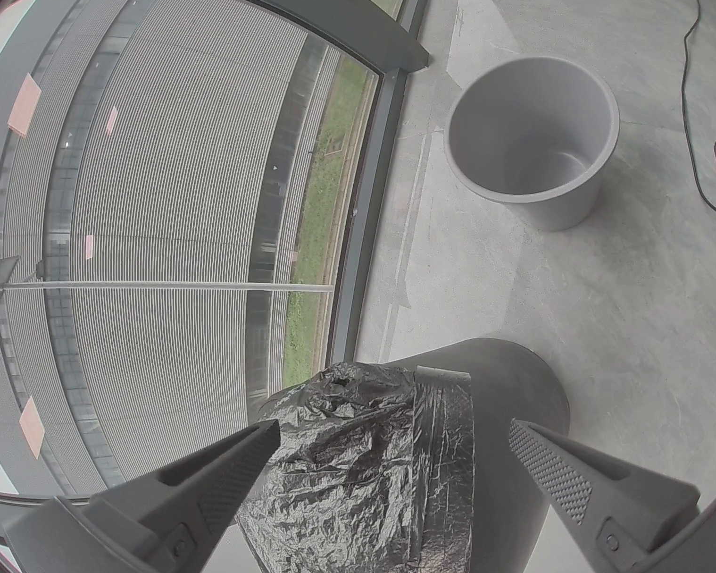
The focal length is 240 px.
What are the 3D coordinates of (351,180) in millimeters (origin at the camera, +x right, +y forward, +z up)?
(-27, 753, 339)

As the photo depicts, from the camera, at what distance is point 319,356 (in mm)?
828

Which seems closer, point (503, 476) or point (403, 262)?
point (503, 476)

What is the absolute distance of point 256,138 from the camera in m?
0.549

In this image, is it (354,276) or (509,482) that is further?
(354,276)

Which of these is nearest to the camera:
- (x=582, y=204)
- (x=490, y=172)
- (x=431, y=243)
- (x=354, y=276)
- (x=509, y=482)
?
(x=509, y=482)

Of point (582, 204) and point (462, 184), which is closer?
point (582, 204)

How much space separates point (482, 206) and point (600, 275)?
11.27 inches

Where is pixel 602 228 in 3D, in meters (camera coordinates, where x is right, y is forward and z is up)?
(0.430, 0.302, 0.114)

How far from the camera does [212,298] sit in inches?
22.70

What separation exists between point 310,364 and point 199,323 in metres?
0.385

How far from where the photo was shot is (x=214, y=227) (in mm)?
546

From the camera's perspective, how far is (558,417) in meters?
0.233

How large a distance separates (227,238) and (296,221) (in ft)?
0.634

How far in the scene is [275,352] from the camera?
0.720 metres

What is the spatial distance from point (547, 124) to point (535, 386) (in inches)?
17.01

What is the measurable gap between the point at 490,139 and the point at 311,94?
1.744ft

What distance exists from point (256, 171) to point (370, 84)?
502 millimetres

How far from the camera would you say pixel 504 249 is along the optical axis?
0.453 meters

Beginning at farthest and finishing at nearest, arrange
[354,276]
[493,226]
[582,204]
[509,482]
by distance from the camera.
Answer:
1. [354,276]
2. [493,226]
3. [582,204]
4. [509,482]

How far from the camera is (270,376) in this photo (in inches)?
28.51

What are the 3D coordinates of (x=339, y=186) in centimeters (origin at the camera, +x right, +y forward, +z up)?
(-6.1, 73.6, 30.8)

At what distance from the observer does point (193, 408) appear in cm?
58.0
